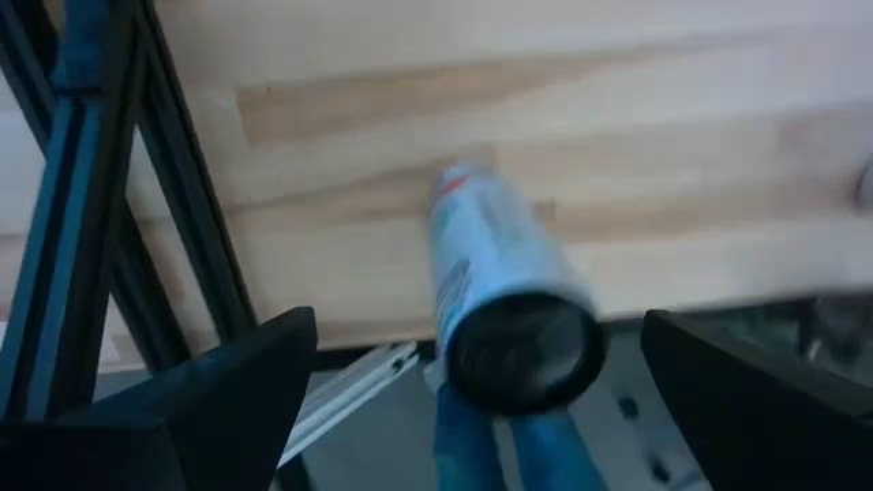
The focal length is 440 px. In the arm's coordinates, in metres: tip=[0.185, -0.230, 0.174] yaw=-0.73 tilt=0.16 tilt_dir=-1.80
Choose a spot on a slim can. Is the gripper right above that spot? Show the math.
Slim can: pixel (505, 300)
Where the gripper would land: (434, 139)
Offset right in the image ≈ 0.015 m
Offset up in the image ≈ -0.016 m
Image right, in the arm's axes = (cos(yaw), sin(yaw)) = (cos(-0.73), sin(-0.73)) = (0.745, -0.667)
Image up, in the arm's axes = (-sin(yaw), cos(yaw)) = (0.667, 0.745)
Move = offset right · image right + offset up · image up = 0.015 · (0.745, -0.667) + (-0.016) · (0.667, 0.745) = (0.001, -0.022) m
New position = tip + move = (0.185, -0.230) + (0.001, -0.022) = (0.186, -0.252) m
Length of the move = √(0.001² + (-0.022)²) = 0.022 m
Lined up (within 0.02 m)? 0.022 ≥ 0.02, so no
